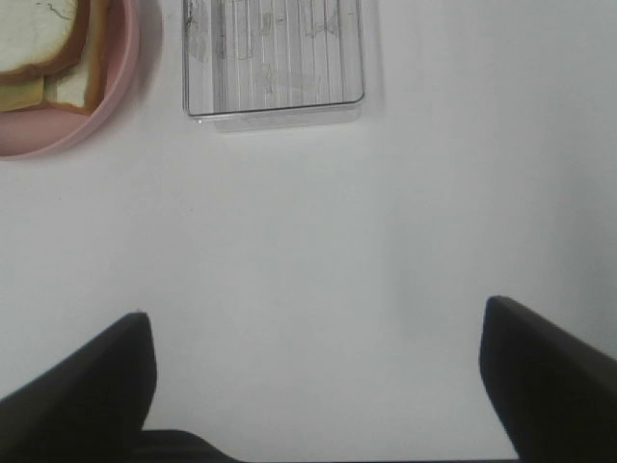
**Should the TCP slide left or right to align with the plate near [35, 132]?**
Left, no doubt.

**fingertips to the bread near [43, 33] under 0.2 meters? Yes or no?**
no

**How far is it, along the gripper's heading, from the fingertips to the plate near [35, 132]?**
It's 0.304 meters.

